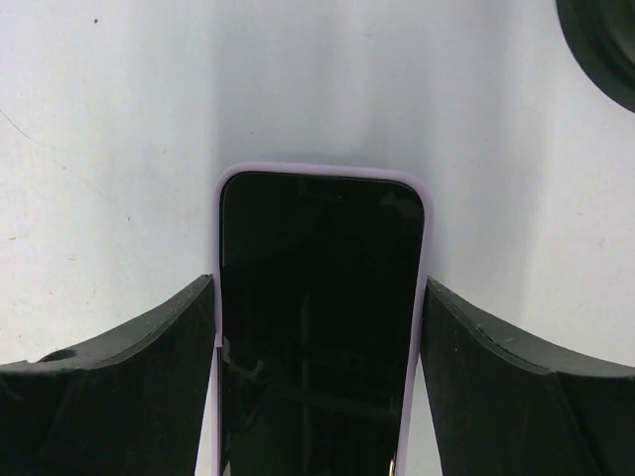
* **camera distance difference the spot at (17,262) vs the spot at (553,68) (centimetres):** 3.0
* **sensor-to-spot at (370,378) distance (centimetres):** 14.6
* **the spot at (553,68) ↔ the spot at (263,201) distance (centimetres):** 11.6
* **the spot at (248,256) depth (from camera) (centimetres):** 14.7
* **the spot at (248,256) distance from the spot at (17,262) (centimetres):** 11.0
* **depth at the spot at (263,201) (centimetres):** 14.4
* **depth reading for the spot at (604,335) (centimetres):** 14.8
